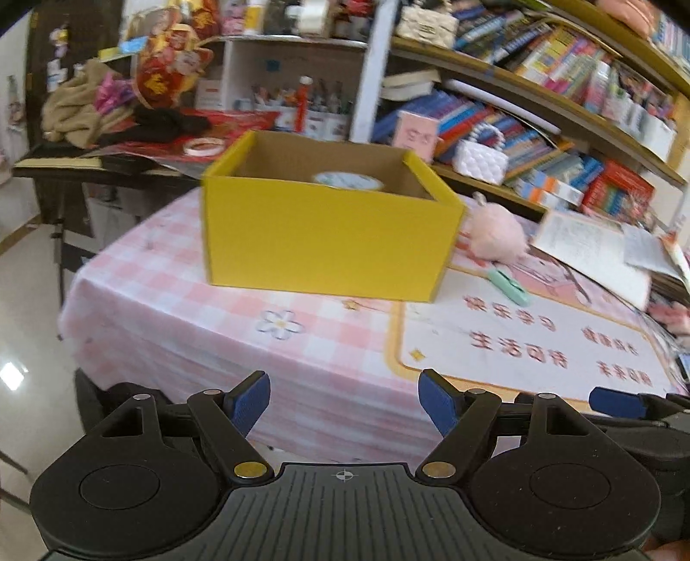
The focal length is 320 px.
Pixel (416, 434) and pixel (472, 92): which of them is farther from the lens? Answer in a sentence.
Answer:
Pixel (472, 92) is the more distant one.
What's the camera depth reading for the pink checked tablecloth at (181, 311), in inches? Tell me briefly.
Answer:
Maybe 10.8 inches.
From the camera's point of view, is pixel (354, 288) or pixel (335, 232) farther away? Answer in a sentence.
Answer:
Pixel (354, 288) is farther.
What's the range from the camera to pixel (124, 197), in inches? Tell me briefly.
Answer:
Looks like 38.1 inches.
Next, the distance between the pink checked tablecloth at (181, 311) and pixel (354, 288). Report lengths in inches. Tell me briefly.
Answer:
Estimated: 6.8 inches.
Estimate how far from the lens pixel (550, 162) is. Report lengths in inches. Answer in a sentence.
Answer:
I'd estimate 26.0 inches.
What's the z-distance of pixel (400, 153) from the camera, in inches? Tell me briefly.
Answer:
Estimated at 17.1 inches.
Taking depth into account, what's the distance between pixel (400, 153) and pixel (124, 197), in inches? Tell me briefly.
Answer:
About 42.6 inches, straight-line.
